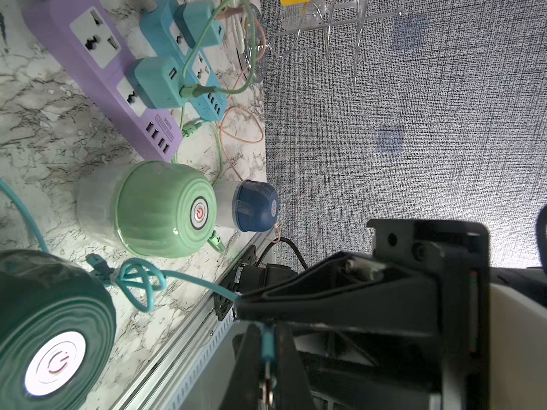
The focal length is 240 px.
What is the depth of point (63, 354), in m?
0.121
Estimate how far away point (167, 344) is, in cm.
37.2
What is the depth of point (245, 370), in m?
0.069
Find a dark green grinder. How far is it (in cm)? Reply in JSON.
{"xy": [2, 326], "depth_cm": 10.0}
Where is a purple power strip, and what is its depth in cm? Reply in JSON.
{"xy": [84, 64], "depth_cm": 19.9}
